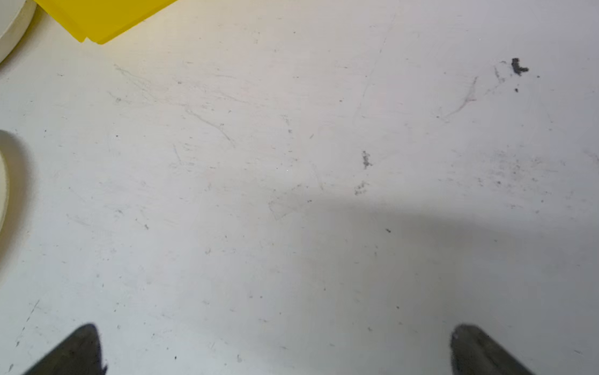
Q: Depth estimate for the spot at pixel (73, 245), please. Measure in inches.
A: The spot at pixel (73, 245) sits about 9.6 in away.
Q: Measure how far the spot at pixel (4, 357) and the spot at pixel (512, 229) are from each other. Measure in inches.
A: Roughly 12.2 in in a straight line.
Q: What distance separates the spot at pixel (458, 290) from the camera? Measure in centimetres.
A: That's 19.9 cm.
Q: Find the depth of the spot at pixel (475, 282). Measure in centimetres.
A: About 19.9 cm from the camera.
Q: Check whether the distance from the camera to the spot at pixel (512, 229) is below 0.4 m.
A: yes
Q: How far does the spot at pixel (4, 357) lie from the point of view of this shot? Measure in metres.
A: 0.228 m or so.
